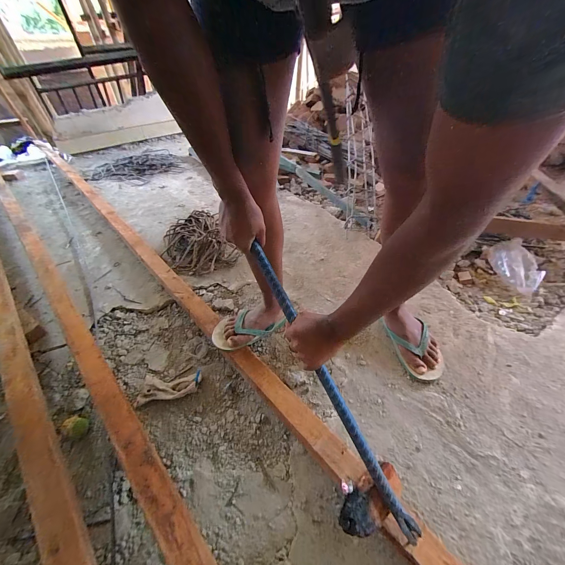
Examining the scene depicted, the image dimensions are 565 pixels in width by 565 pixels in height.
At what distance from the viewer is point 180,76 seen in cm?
35.4

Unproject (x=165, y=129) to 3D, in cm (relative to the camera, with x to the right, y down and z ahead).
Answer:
(-102.9, -134.6, 228.5)

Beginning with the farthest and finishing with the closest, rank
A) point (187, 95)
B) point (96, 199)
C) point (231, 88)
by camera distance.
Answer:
point (96, 199) → point (231, 88) → point (187, 95)

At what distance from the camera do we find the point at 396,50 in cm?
36.9

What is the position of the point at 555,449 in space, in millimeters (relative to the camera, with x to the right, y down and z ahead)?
(580, 355, 552)

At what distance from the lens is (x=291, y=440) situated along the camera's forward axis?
0.607 meters

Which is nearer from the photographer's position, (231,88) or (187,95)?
(187,95)

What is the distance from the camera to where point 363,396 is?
66.0 centimetres

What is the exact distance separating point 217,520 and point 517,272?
1.186 metres

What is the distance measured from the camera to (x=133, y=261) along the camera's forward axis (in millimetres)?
1089

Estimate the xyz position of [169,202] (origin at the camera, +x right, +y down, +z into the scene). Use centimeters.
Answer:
(-63.5, -45.0, 146.3)

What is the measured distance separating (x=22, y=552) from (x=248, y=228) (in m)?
0.778

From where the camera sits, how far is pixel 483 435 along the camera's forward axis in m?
0.578

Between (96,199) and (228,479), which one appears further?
(96,199)

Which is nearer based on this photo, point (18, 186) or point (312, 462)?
point (312, 462)

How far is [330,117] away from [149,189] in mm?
1353

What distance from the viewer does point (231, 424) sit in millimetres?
650

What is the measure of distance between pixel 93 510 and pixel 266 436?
0.383 m

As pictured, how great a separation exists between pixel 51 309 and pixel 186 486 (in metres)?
0.772

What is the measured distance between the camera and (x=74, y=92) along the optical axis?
199.0 cm

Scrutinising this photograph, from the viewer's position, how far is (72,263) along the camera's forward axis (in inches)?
44.21

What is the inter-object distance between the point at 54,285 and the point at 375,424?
41.69 inches

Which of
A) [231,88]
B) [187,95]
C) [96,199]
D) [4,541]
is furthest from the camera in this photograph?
[96,199]
